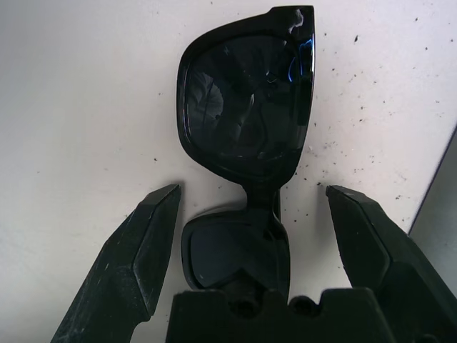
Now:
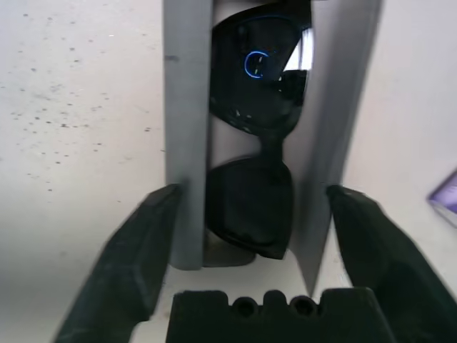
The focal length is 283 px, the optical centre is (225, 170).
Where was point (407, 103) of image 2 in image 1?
out of view
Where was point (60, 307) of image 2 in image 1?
out of view
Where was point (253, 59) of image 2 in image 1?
moved
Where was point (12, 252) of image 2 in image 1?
hidden
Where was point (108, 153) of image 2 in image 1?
hidden
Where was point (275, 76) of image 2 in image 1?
moved
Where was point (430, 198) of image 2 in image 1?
out of view
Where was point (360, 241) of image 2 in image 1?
on the gripper
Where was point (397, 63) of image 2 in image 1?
out of view
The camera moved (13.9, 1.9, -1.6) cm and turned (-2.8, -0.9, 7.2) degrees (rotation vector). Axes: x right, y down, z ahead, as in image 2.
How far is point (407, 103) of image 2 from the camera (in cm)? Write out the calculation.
Same point in image 1: out of view, so can't triangulate
Depth ≈ 17.1 cm
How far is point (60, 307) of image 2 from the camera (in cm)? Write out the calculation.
Same point in image 1: out of view, so can't triangulate
Depth ≈ 20.0 cm
